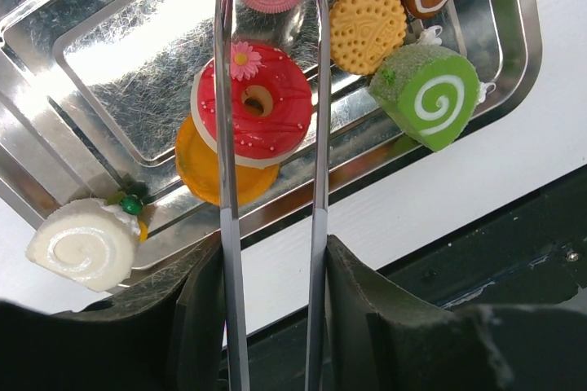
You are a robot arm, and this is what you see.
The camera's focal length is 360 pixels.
Suppose I flip the picture like a mirror. Where does the green roll land relative to the orange sweet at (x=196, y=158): right or left?
Answer:
left
Tallying items from right to left across the image, does the orange sweet get tallied before the green roll?
Answer:
no
